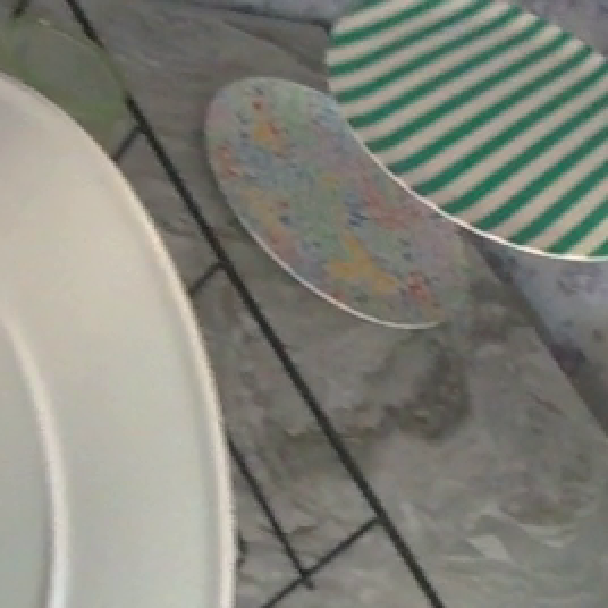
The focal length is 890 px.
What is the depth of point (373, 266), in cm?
70.0
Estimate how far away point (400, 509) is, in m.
0.571
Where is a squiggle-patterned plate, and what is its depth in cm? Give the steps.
Position in the image: (321, 209)
Opposite edges: (218, 89), (436, 323)
Apparent size = √((436 − 218)² + (323 − 89)²) = 320 px
Actual size ≈ 24.9 cm
Distance = focal length × actual size ÷ apparent size = 890 × 24.9 ÷ 320 = 69.3 cm
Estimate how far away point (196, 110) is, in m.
0.677
